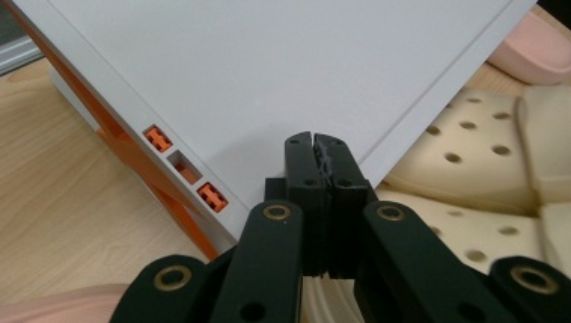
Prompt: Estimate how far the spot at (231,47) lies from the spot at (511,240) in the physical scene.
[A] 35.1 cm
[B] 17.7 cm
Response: B

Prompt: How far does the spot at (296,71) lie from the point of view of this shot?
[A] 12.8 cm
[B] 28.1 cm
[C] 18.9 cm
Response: A

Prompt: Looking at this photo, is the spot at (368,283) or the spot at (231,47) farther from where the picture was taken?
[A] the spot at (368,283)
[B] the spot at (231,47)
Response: B

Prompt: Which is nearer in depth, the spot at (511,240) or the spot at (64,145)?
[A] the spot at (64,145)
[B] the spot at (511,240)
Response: B

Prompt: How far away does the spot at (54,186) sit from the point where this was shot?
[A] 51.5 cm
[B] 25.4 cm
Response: B

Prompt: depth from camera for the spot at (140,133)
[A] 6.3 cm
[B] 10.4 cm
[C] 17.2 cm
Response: B

